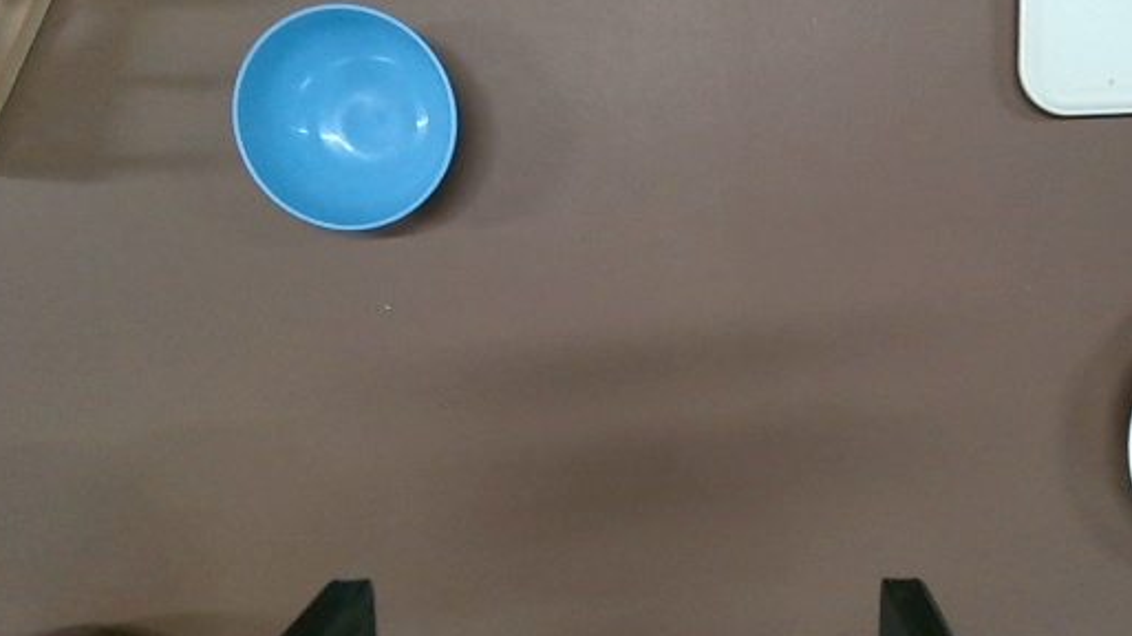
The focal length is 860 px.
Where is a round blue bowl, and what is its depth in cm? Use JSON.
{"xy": [347, 104], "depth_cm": 55.1}
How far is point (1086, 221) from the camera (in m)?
0.58
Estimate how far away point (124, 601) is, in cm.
60.7
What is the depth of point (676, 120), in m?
0.57
